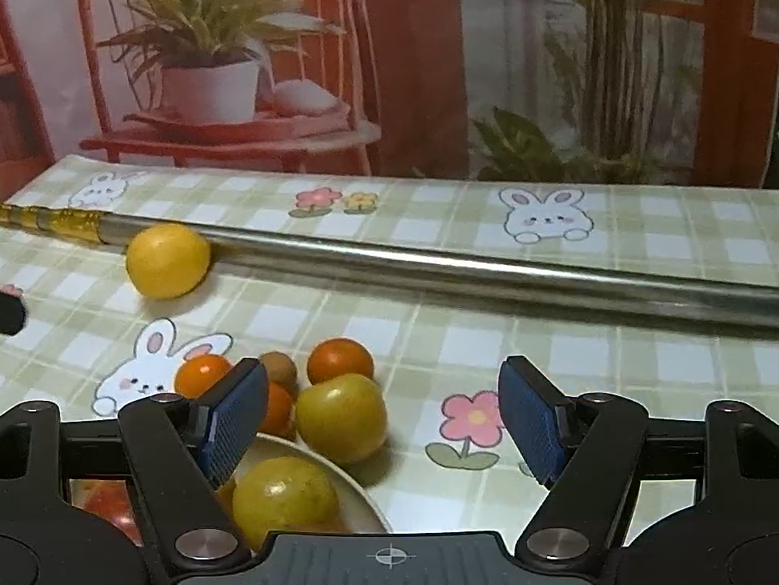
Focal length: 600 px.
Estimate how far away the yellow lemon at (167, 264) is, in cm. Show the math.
Physical span ≈ 5.7 cm
Opposite edges: (165, 301), (170, 222)
Span in pixels = √((170 - 165)² + (301 - 222)²) = 79 px
Distance from the camera = focal length × physical span / span in pixels = 600 × 5.7 / 79 = 43.3 cm
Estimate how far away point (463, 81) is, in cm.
68.7
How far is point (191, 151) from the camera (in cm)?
81.7
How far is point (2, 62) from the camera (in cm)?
78.3
